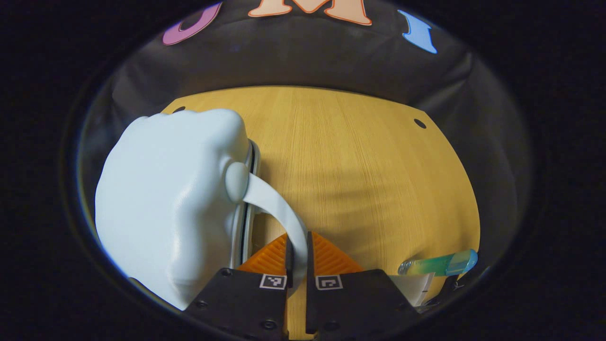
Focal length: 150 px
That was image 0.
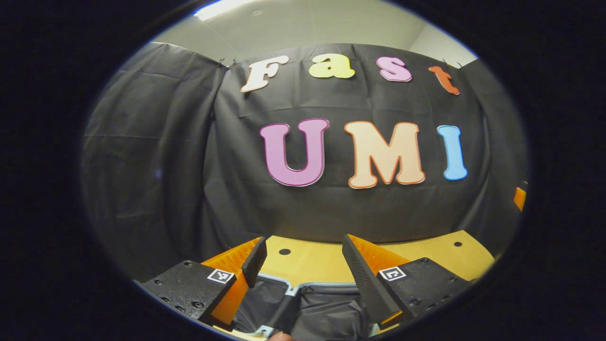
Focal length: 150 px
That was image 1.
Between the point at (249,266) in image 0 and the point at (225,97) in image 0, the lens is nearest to the point at (249,266) in image 0.
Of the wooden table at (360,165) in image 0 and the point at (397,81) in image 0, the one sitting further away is the point at (397,81) in image 0.
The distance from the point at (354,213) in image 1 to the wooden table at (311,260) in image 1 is 28.3 centimeters.
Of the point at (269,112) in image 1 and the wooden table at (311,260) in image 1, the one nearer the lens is the wooden table at (311,260) in image 1.
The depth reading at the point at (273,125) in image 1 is 63.4 centimeters.
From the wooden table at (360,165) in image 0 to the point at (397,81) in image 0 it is 45.0 centimeters.
